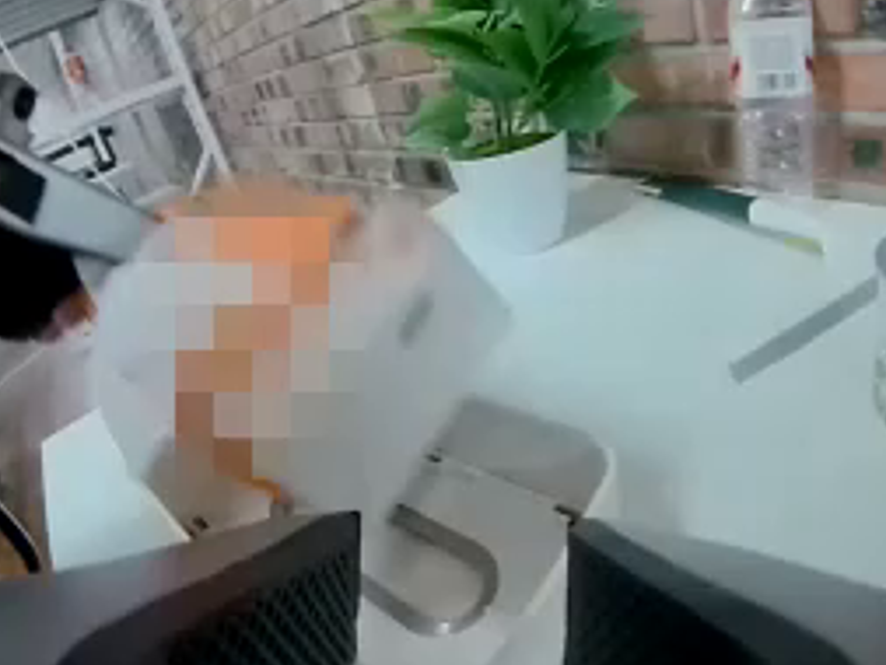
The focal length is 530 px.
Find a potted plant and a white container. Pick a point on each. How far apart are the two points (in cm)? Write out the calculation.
Potted plant: at (527, 33), depth ≈ 34.7 cm
White container: at (520, 197), depth ≈ 42.3 cm
Difference in the image plane ≈ 10.6 cm
Depth difference = 42.3 − 34.7 = 7.6 cm
Distance = √(difference in the image plane² + depth difference²) = √(10.6² + 7.6²) = 13.0 cm
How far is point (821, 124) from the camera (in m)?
0.381
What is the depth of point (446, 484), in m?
0.264
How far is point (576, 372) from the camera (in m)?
0.311
